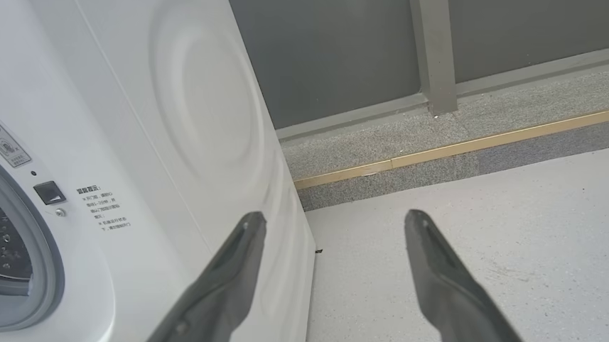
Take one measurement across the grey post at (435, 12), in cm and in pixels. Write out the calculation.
True size ≈ 9.9 cm
Edges: (412, 16), (448, 11)
Size in pixels = √((448 - 412)² + (16 - 11)²) = 36 px
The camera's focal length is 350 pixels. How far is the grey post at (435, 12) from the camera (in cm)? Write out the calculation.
Distance = focal length · true size / size in pixels = 350 · 9.9 / 36 = 96.2 cm
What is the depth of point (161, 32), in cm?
39.0
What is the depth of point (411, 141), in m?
1.04
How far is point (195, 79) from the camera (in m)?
0.44
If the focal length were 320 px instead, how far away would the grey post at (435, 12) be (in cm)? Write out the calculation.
Distance = focal length · true size / size in pixels = 320 · 9.9 / 36 = 88.0 cm
